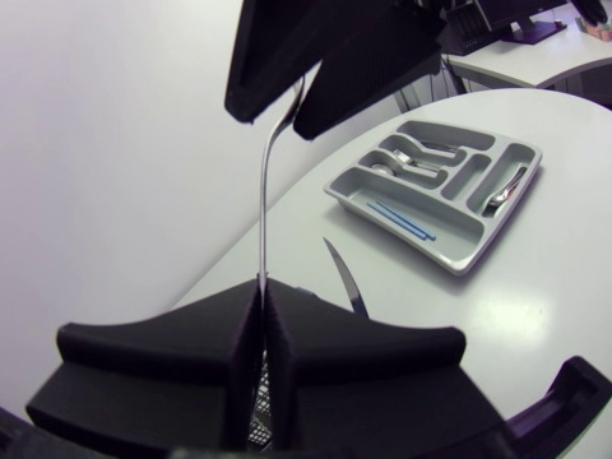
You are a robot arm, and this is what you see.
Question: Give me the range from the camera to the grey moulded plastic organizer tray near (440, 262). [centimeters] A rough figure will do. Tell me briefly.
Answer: Depth: 35 cm.

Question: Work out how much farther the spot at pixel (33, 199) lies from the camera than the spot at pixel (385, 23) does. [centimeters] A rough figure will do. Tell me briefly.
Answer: Around 32 cm deeper.

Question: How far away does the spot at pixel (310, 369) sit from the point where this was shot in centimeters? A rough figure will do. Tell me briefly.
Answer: Close to 4 cm.

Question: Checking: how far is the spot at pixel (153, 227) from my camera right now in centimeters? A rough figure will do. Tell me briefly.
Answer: The spot at pixel (153, 227) sits about 63 cm away.

